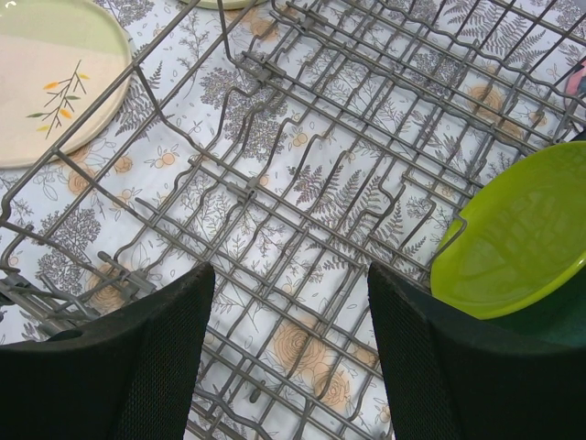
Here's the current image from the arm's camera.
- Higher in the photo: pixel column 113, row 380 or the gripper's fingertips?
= The gripper's fingertips.
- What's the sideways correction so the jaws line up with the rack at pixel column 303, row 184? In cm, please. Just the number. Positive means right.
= 1.0
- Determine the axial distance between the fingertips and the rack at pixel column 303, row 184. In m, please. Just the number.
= 0.168
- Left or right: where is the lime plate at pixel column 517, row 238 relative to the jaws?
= right
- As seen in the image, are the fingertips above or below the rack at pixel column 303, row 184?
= Below.
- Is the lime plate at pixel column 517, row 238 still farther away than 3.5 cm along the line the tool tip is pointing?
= Yes.
